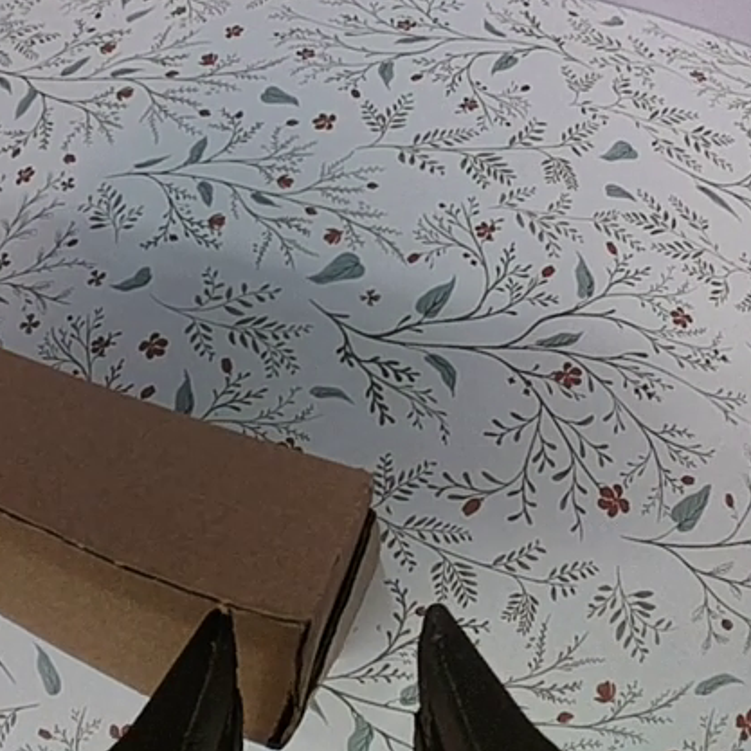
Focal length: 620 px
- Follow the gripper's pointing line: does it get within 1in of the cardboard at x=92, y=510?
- Nope.
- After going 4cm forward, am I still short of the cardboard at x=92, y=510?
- Nope.
